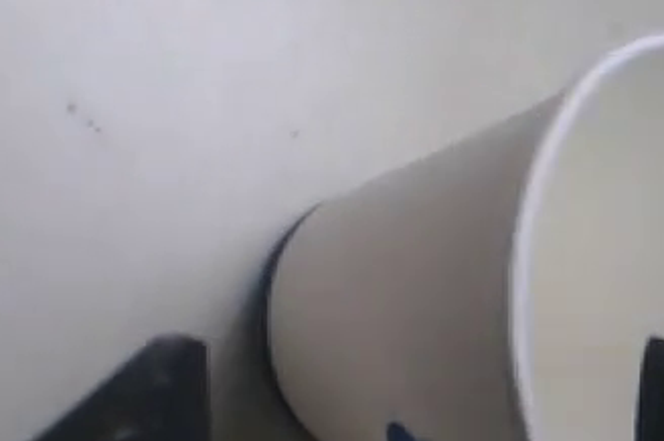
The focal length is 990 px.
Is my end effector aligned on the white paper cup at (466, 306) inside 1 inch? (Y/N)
Y

